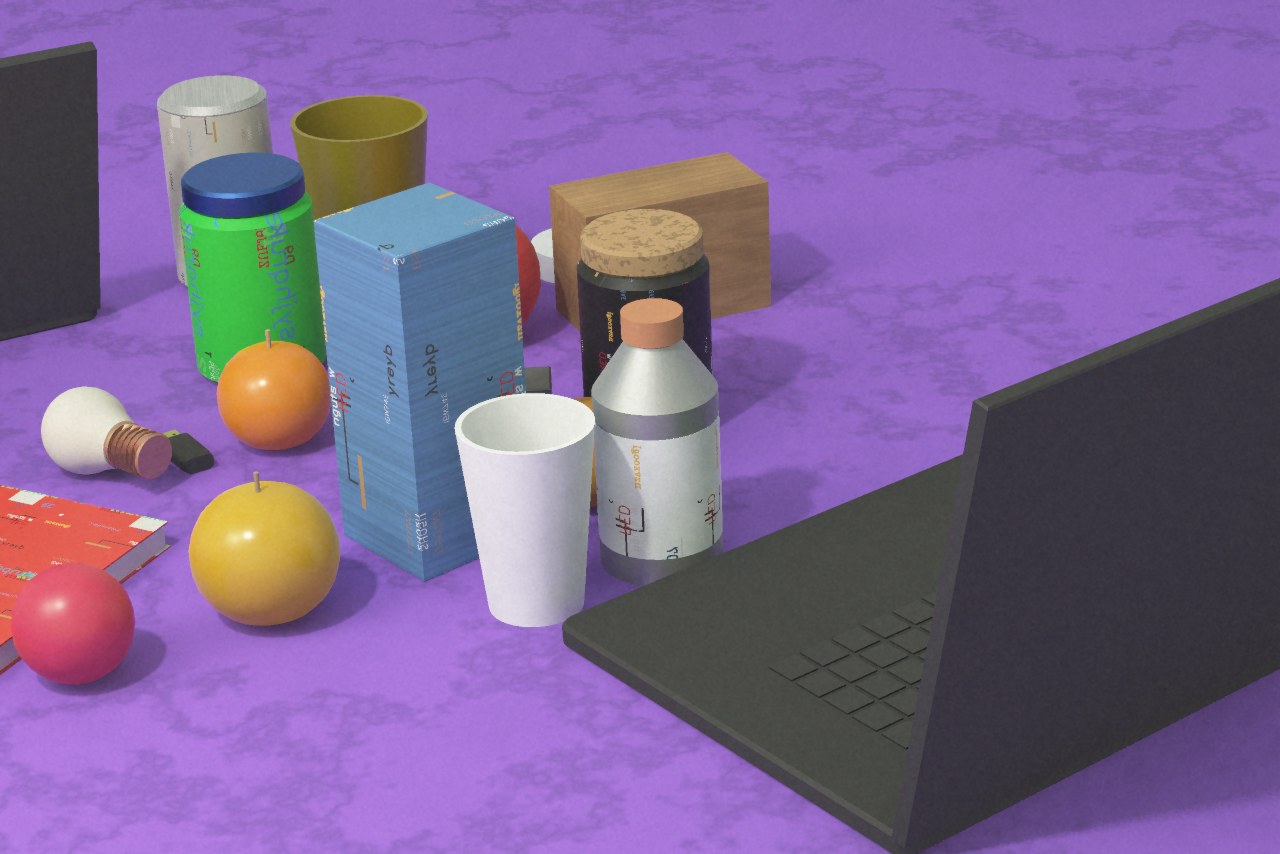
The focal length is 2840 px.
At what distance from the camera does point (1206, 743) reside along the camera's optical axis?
1.245 metres

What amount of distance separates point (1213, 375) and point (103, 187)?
100.1 centimetres

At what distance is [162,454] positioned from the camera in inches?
58.89

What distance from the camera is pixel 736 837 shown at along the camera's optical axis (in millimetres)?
1195

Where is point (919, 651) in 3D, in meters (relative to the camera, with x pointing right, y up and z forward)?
(0.128, -0.103, 1.302)

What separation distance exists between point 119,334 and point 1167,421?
776 millimetres

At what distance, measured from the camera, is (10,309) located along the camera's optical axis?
1683mm

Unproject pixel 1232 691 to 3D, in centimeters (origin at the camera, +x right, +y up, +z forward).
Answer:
(26.6, -11.9, 127.8)

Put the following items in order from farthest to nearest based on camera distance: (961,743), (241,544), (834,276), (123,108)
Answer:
(123,108), (834,276), (241,544), (961,743)

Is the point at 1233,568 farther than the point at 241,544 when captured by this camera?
No

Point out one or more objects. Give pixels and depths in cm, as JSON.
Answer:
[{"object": "cup", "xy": [529, 502], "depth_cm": 132.4}, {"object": "box", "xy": [415, 362], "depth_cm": 135.7}]

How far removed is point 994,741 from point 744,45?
106.0 cm

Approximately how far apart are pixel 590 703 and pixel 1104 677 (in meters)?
0.240

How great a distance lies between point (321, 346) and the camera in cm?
163.0

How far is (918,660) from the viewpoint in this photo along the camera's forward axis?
129.6 centimetres

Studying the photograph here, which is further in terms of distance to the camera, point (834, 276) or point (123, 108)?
point (123, 108)

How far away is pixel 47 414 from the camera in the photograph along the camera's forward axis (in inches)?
59.53

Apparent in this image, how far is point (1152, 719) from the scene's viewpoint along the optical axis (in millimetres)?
1245
